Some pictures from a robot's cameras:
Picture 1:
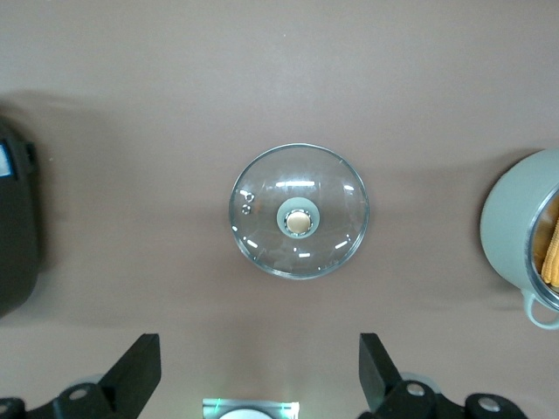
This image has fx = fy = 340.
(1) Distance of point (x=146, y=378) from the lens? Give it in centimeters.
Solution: 13.7cm
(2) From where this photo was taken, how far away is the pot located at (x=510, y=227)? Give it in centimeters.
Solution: 48.7cm
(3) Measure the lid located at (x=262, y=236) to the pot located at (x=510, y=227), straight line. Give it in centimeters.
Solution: 38.1cm
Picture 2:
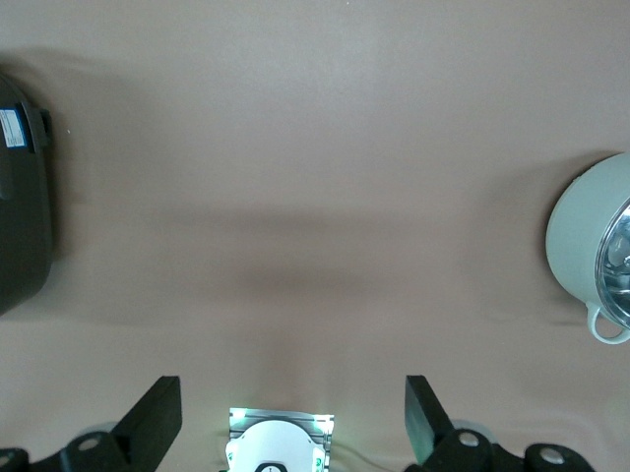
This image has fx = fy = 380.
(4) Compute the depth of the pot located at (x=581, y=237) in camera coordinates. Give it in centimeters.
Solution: 50.7cm
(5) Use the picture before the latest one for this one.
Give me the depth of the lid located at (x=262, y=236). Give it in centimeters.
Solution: 59.3cm
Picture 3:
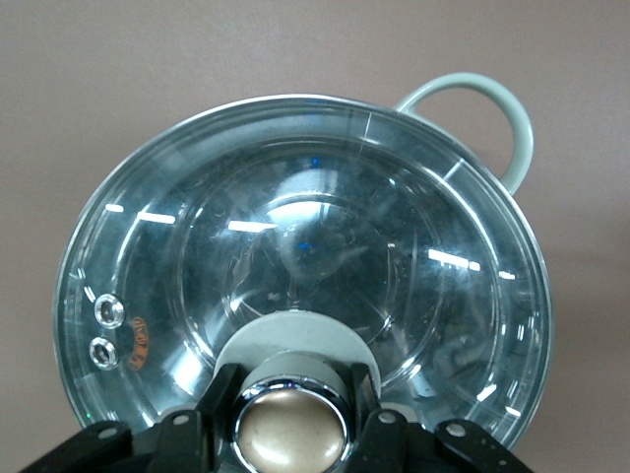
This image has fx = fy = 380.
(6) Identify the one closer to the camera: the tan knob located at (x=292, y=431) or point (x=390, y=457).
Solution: point (x=390, y=457)
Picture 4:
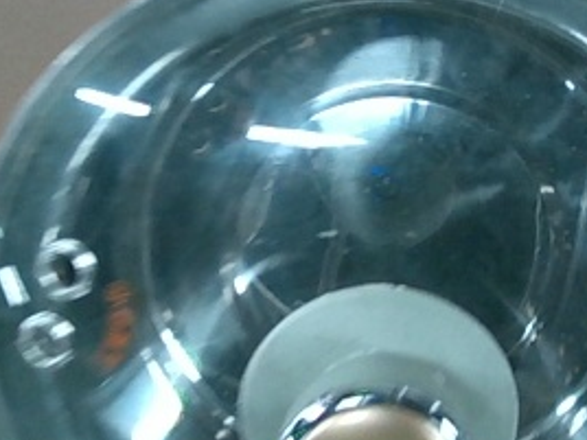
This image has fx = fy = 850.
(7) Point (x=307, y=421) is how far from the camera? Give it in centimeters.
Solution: 18.3cm
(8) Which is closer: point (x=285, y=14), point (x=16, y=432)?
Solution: point (x=285, y=14)
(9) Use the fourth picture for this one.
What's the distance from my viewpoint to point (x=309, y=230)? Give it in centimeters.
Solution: 30.6cm
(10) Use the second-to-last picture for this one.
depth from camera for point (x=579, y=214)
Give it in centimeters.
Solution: 30.4cm
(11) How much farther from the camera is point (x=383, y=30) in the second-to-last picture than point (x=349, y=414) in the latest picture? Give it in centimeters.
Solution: 9.3cm
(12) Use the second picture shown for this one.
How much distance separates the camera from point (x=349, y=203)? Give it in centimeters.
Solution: 58.6cm
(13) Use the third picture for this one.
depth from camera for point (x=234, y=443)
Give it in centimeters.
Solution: 13.4cm
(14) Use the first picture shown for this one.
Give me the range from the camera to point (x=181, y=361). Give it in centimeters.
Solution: 65.7cm
